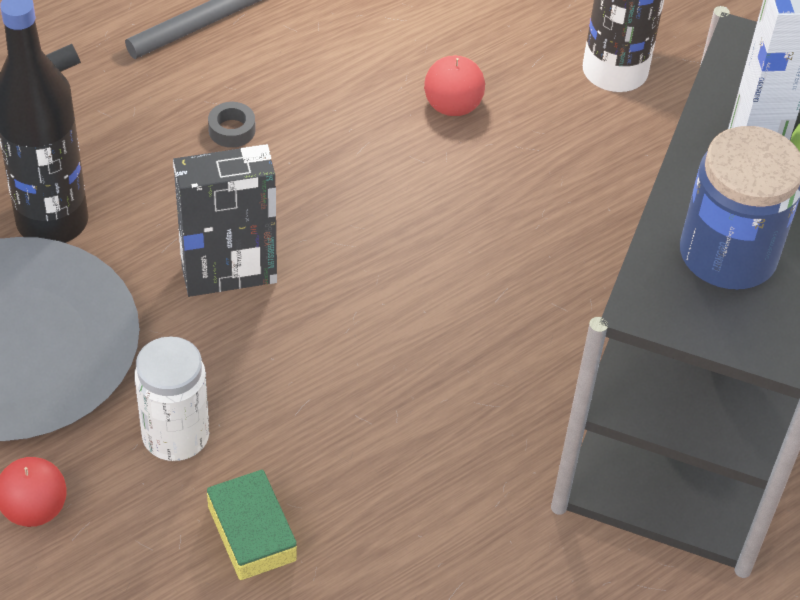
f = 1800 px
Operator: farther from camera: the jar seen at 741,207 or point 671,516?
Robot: point 671,516
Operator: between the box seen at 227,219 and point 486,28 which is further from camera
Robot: point 486,28
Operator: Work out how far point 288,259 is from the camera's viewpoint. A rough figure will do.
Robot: 187 cm
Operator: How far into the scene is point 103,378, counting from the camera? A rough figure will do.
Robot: 175 cm
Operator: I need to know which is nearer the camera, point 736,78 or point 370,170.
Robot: point 736,78
